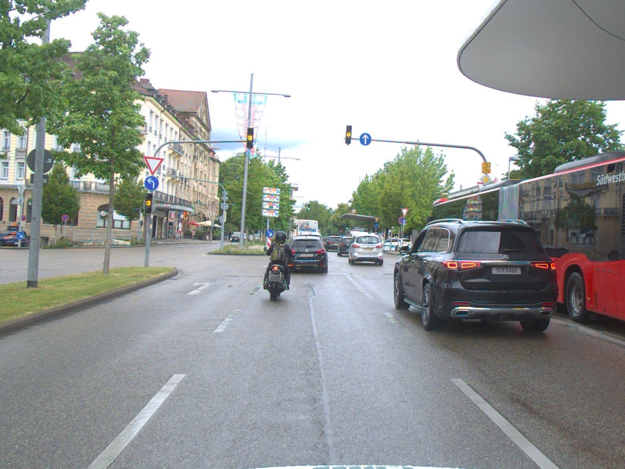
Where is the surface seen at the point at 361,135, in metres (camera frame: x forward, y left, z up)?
(29.79, -2.33, 4.44)

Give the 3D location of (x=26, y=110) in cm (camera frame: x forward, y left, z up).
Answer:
(1280, 570, 236)

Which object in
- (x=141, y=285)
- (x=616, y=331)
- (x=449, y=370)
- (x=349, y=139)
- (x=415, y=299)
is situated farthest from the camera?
(x=349, y=139)

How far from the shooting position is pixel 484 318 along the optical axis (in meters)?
9.42

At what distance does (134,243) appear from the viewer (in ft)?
208

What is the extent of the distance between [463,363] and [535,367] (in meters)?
0.84

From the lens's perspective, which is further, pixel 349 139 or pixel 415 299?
pixel 349 139

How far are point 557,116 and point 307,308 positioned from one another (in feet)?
116

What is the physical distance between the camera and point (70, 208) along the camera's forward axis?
2441 inches

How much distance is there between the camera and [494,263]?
9.20m

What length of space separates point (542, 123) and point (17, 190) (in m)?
57.6

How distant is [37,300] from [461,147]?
21632 millimetres

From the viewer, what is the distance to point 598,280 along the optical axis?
1118cm

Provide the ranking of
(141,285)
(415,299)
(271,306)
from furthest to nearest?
(141,285) > (271,306) > (415,299)

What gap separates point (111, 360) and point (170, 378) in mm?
1230

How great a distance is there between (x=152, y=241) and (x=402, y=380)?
213 feet

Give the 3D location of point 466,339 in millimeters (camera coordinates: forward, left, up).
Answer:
(9698, -2364, -1534)

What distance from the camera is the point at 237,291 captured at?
55.5 feet

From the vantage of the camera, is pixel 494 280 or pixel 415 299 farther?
pixel 415 299

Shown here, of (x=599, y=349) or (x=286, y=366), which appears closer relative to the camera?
(x=286, y=366)

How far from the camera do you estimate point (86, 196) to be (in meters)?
69.7

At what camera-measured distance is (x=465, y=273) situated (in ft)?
30.5

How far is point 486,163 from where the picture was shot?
2986cm
